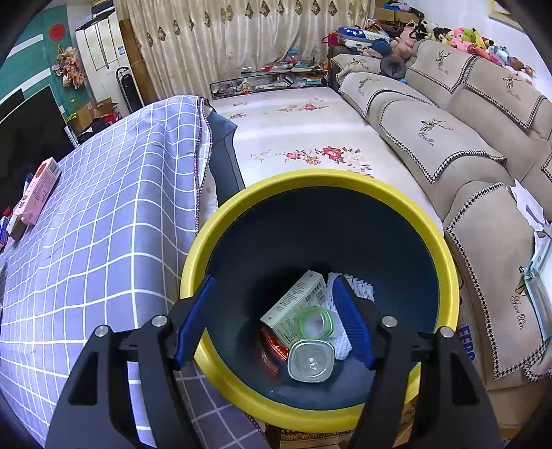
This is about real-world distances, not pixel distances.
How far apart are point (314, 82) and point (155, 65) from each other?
1.931 m

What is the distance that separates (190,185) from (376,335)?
229 mm

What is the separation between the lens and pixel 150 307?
4.07 inches

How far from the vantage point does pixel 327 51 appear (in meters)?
1.835

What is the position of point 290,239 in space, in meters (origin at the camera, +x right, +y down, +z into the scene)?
(0.020, 0.017, 0.262)

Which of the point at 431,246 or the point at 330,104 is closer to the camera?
the point at 431,246

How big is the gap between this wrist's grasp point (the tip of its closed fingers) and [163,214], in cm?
11.3

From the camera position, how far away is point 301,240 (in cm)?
26.5

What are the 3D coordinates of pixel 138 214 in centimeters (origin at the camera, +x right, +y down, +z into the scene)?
(-10.6, -0.9, 14.3)

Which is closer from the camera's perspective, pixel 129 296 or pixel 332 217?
pixel 129 296

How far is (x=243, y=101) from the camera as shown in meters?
1.738

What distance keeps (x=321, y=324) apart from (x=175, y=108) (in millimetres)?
392

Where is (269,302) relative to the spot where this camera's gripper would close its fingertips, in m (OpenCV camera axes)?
(-0.009, 0.080, 0.181)

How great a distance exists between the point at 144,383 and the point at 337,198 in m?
0.223

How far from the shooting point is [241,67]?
2.013 meters

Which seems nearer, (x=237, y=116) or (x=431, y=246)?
(x=431, y=246)

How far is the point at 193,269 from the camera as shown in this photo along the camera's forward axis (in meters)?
0.158

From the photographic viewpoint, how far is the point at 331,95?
5.432ft

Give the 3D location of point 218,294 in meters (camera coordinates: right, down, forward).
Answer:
(-0.053, 0.065, 0.190)

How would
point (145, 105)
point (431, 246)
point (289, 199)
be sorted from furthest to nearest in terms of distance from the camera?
point (145, 105) > point (289, 199) > point (431, 246)

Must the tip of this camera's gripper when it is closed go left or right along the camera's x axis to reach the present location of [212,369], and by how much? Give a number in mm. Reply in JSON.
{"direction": "left", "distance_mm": 42}

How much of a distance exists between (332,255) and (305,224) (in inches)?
2.81

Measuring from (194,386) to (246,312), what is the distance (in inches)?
6.26

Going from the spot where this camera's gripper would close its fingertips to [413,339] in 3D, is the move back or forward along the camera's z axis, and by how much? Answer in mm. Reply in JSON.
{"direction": "back", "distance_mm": 67}

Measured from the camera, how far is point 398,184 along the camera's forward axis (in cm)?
84.8

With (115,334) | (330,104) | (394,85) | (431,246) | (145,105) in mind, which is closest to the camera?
(115,334)

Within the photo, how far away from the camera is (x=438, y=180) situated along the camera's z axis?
64.3 cm
